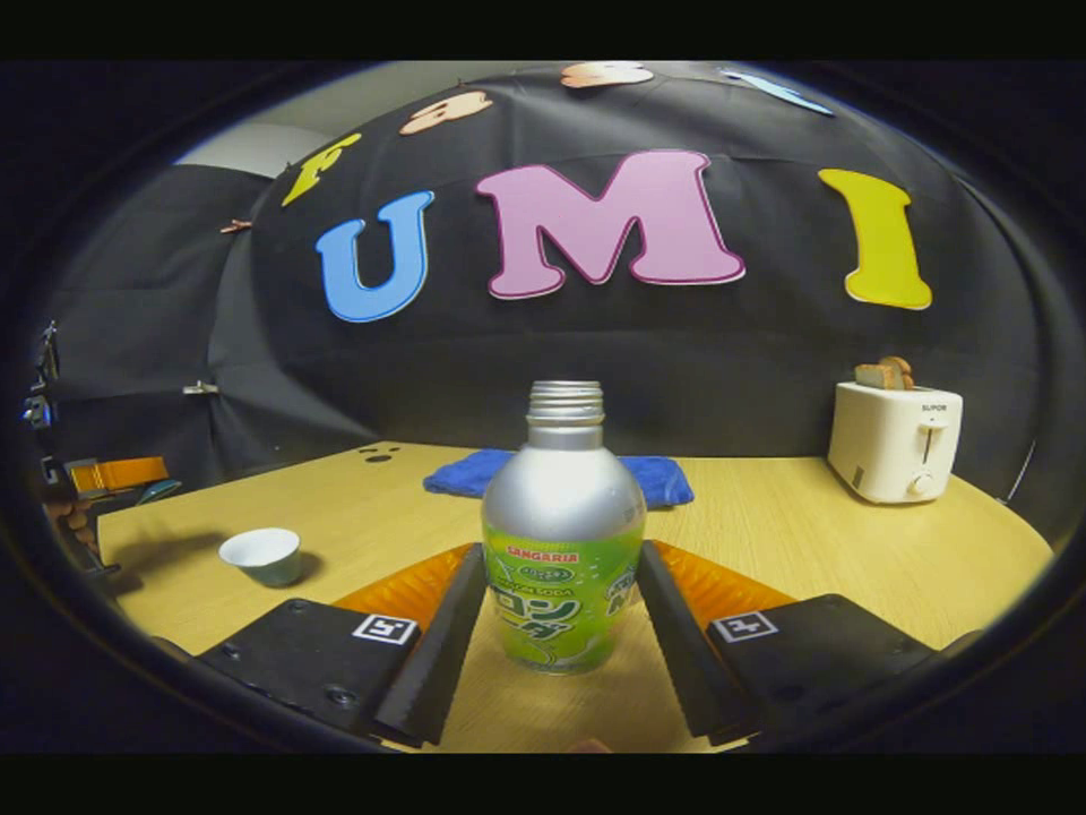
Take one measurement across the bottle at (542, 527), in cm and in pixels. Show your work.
Physical size ≈ 5.8 cm
Opposite edges: (483, 527), (643, 527)
Size in pixels = 643 - 483 = 160 px
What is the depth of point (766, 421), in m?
0.497
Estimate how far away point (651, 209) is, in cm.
44.3
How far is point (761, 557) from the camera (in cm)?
25.6
